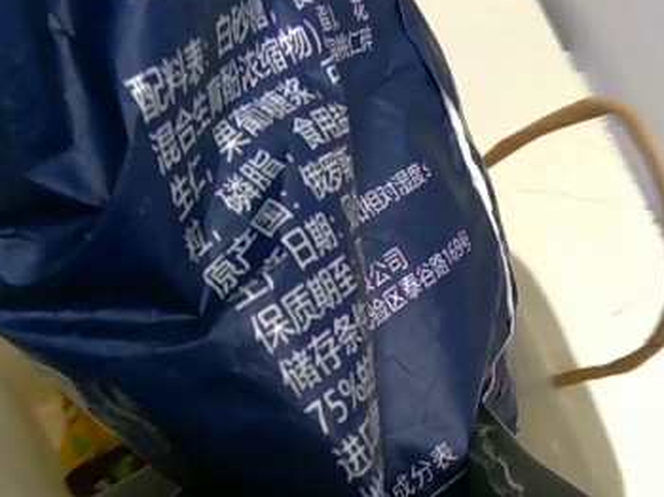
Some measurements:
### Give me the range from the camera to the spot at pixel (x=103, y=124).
About 7.1 cm

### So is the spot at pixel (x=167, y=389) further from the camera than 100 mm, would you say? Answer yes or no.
No

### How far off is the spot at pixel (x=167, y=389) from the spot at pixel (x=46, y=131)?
About 2.6 cm

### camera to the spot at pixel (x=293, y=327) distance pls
About 7.9 cm

